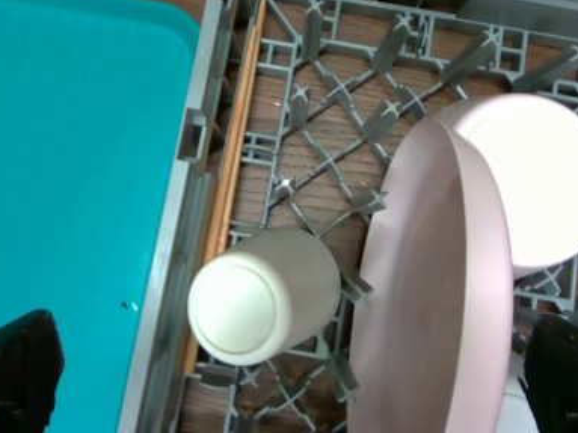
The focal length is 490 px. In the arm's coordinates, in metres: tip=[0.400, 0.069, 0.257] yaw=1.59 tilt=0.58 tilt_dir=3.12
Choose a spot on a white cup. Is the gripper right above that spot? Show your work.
White cup: at (263, 291)
Going straight down, the gripper lands at: (284, 273)
Gap right in the image: about -0.010 m
Gap up in the image: about -0.009 m
Image right, in the arm's axes = (cos(yaw), sin(yaw)) = (cos(1.59), sin(1.59)) = (-0.019, 1.000)
Image up, in the arm's axes = (-sin(yaw), cos(yaw)) = (-1.000, -0.019)
Move = gap right * image right + gap up * image up = -0.010 * (-0.019, 1.000) + (-0.009) * (-1.000, -0.019) = (0.009, -0.010) m
Goal = tip + move = (0.400, 0.069) + (0.009, -0.010) = (0.409, 0.059) m
Distance to move = sqrt(0.009^2 + (-0.010)^2) = 0.013 m
Lined up (within 0.02 m)? 0.013 < 0.02, so yes
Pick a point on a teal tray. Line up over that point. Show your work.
Teal tray: at (2, 80)
Going straight down, the gripper lands at: (284, 273)
Gap right in the image: about -0.218 m
Gap up in the image: about 0.134 m
Image right, in the arm's axes = (cos(yaw), sin(yaw)) = (cos(1.59), sin(1.59)) = (-0.019, 1.000)
Image up, in the arm's axes = (-sin(yaw), cos(yaw)) = (-1.000, -0.019)
Move = gap right * image right + gap up * image up = -0.218 * (-0.019, 1.000) + 0.134 * (-1.000, -0.019) = (-0.130, -0.221) m
Goal = tip + move = (0.400, 0.069) + (-0.130, -0.221) = (0.270, -0.152) m
Distance to move = sqrt((-0.130)^2 + (-0.221)^2) = 0.256 m
Lined up to begin with (within 0.02 m)? 0.256 >= 0.02, so no
